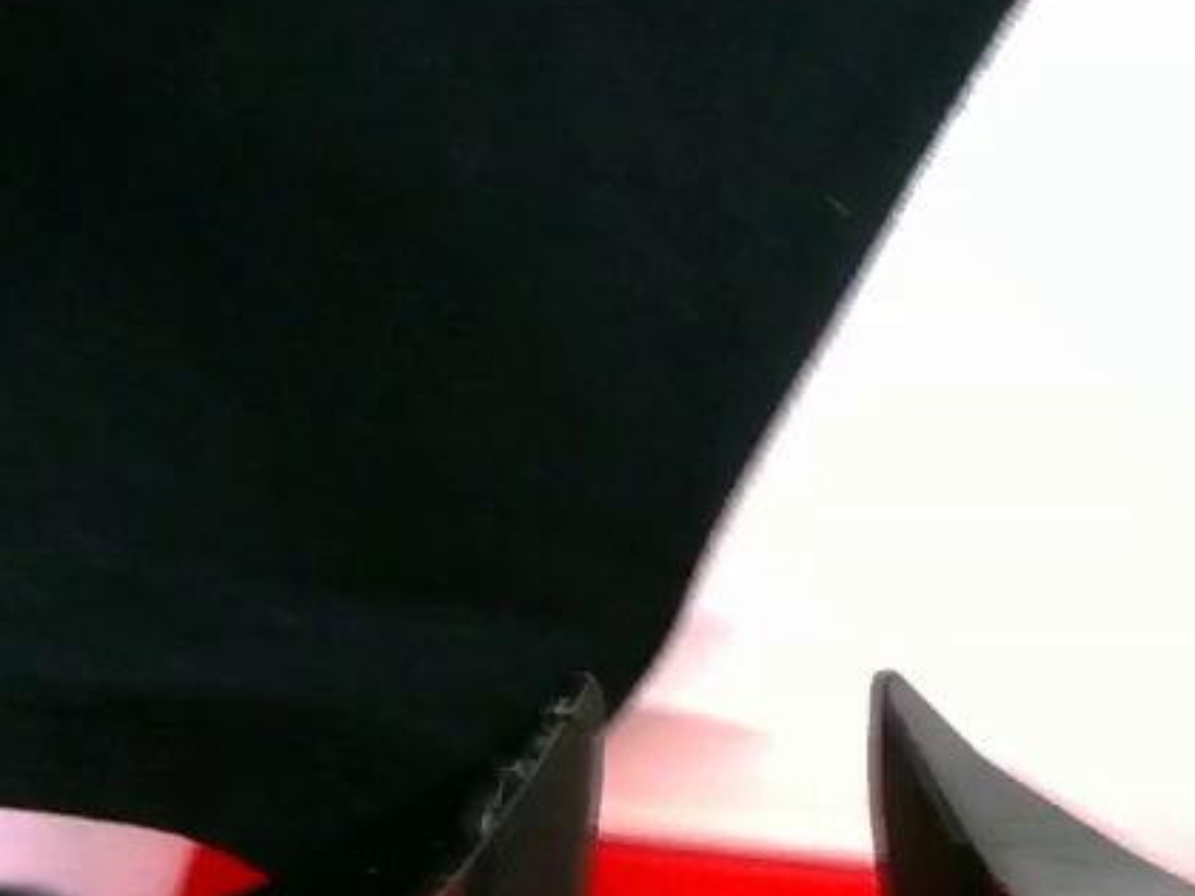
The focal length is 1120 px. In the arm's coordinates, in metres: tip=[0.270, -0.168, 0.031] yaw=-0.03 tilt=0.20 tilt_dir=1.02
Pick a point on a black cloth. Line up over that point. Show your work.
Black cloth: at (332, 261)
Going straight down, the gripper lands at: (710, 584)
Error right in the picture: about -0.042 m
Error up in the picture: about 0.055 m
Picture right, in the arm's axes = (cos(yaw), sin(yaw)) = (cos(-0.03), sin(-0.03)) = (1.000, -0.030)
Picture up, in the arm's axes = (-sin(yaw), cos(yaw)) = (0.030, 1.000)
Move = error right * picture right + error up * picture up = -0.042 * (1.000, -0.030) + 0.055 * (0.030, 1.000) = (-0.040, 0.056) m
Target = tip + move = (0.270, -0.168) + (-0.040, 0.056) = (0.230, -0.112) m
Length of the move = sqrt((-0.040)^2 + 0.056^2) = 0.069 m
Lined up to begin with (within 0.02 m)? 0.069 >= 0.02, so no
